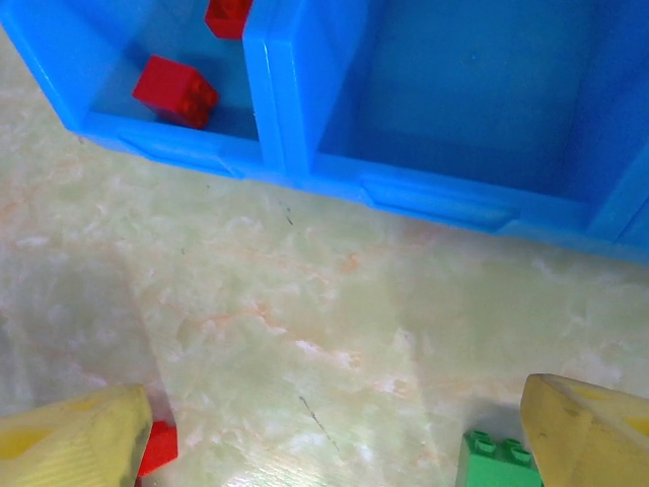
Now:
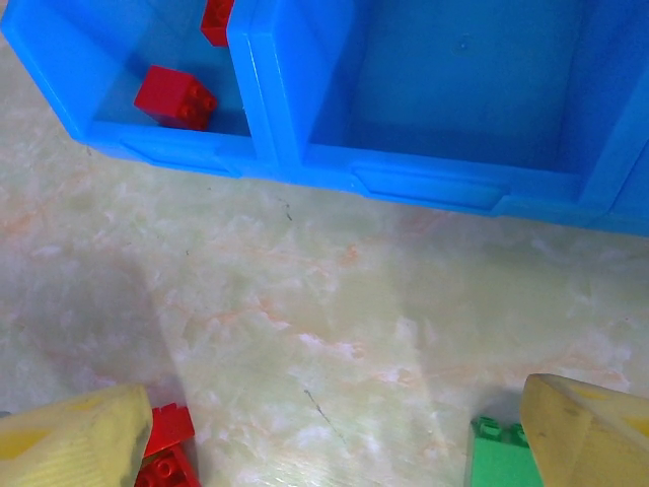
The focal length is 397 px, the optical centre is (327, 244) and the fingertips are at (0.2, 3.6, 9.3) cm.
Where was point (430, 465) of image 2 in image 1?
[421, 475]
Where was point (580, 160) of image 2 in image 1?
[590, 188]
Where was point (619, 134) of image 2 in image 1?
[635, 168]
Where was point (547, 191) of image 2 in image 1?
[556, 217]
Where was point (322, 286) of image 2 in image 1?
[322, 293]
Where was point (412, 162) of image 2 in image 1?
[422, 180]
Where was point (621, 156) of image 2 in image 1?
[634, 190]
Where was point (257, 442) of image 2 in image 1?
[249, 447]
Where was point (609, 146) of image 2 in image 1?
[625, 180]
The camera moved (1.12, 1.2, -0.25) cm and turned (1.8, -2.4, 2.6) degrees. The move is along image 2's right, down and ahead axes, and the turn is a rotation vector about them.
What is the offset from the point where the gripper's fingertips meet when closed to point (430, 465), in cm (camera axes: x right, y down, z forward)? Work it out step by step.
In image 1: (421, 475)
Lens distortion: small
With the camera's turn undone = (421, 475) rotated by (-1.8, 2.4, -2.6) degrees = (452, 490)
Disparity in y = 490 − 465 = 25 px
Pixels from centre = 490 − 244 = 246 px
Depth = (focal length × move down − pixels from centre × move ahead) ÷ disparity = (397 × 1.2 − 246 × (-0.25)) ÷ 25 = (476.4 − (-61.5)) ÷ 25 = 537.9 ÷ 25 = 21.5 cm
Right of the camera = (x − centre x) × depth ÷ focal length = (430 − 327) × 21.5 ÷ 397 = 5.6 cm
Down from the camera = (y − centre y) × depth ÷ focal length = (465 − 244) × 21.5 ÷ 397 = 12.0 cm
From the fingertips = (right, down, depth) − fingertips = (5.6, 12.0, 21.5) − (0.2, 3.6, 9.3) = (5.4, 8.4, 12.2) cm
Between the fingers? no
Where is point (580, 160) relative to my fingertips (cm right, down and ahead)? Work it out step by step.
In image 1: (590, 188)
Lens distortion: small
With the camera's turn undone = (590, 188) rotated by (-1.8, 2.4, -2.6) degrees = (611, 187)
Disparity in x = 611 − 580 = 31 px
Pixels from centre = 611 − 327 = 284 px
Depth = (focal length × move right − pixels from centre × move ahead) ÷ disparity = (397 × 1.12 − 284 × (-0.25)) ÷ 31 = (444.64 − (-71)) ÷ 31 = 515.64 ÷ 31 = 16.6 cm
Right of the camera ≈ 10.8 cm
Down from the camera ≈ -3.5 cm
From the fingertips = (right, down, depth) − fingertips = (10.8, -3.5, 16.6) − (0.2, 3.6, 9.3) = (10.6, -7.1, 7.3) cm
Between the fingers? no
